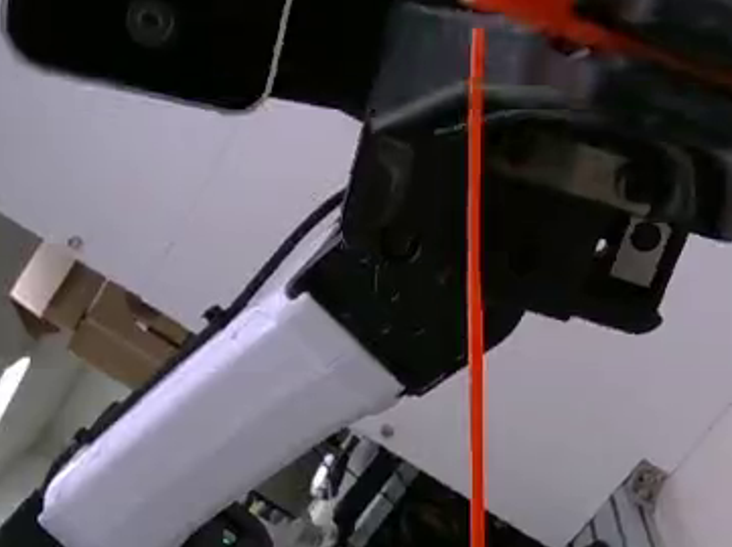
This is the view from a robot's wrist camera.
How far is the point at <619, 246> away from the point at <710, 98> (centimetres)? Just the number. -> 9.8
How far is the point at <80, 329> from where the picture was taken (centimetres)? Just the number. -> 304.7
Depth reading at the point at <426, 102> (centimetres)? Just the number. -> 11.1
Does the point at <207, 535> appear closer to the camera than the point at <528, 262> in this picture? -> no
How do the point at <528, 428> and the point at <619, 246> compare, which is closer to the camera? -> point at <619, 246>
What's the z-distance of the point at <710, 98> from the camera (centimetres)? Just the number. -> 6.3
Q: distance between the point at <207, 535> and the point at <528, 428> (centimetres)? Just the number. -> 54.3
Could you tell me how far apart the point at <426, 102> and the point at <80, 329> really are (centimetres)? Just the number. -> 312.2
